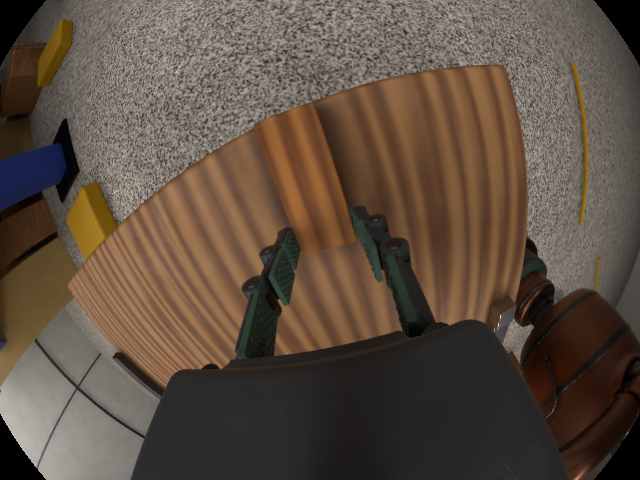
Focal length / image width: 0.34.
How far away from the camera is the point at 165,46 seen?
2.177ft

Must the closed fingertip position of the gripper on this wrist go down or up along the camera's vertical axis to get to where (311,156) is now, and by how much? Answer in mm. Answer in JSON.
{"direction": "up", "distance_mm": 63}

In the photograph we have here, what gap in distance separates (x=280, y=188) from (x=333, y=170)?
44mm

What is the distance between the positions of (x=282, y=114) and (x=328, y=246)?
0.12 metres

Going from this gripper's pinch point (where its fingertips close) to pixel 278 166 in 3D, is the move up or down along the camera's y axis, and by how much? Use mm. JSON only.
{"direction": "up", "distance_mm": 57}

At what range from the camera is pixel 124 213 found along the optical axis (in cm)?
111.1

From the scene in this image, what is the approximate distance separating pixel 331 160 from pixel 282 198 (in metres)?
0.05

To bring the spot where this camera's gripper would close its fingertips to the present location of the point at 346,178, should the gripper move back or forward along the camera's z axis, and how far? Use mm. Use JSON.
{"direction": "forward", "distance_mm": 23}

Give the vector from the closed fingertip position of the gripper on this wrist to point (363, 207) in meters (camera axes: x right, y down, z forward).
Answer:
(0.031, -0.026, 0.001)

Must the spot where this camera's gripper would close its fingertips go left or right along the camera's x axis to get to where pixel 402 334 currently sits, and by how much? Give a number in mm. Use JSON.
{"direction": "right", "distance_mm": 17}

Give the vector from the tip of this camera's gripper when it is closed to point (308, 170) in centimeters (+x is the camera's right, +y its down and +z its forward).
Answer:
(-1.3, -5.4, -0.8)

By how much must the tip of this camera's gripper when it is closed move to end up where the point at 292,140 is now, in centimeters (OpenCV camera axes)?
(-2.5, -7.5, -1.8)

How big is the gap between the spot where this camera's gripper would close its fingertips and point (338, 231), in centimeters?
1.9

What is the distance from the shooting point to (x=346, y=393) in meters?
0.04

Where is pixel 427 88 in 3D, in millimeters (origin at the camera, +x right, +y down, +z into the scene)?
(99, -139, 151)

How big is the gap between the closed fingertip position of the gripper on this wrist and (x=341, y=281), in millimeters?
87

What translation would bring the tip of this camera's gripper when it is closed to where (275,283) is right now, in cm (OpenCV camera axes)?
(-3.0, 2.5, -4.6)

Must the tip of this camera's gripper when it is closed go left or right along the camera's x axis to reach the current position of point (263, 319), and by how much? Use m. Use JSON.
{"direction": "left", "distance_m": 0.032}

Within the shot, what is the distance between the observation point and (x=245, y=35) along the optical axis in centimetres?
69.2

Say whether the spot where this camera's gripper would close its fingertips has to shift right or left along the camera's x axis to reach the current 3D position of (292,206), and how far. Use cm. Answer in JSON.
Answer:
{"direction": "left", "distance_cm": 2.6}
